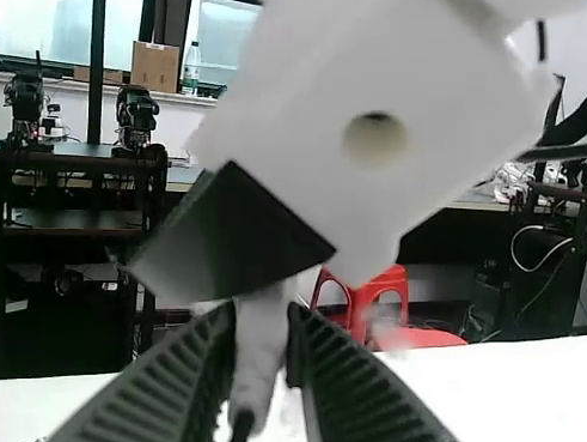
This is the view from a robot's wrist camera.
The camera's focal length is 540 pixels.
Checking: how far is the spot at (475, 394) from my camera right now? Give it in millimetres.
527 mm
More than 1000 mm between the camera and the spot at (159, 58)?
yes
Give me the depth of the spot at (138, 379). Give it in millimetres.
97 mm
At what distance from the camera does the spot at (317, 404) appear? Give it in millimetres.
96 mm
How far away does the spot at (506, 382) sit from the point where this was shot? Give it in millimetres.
562 mm
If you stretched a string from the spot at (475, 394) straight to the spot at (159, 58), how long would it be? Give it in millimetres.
1767 mm
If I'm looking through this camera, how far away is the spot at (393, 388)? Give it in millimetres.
98 mm
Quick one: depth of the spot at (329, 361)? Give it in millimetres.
105 mm
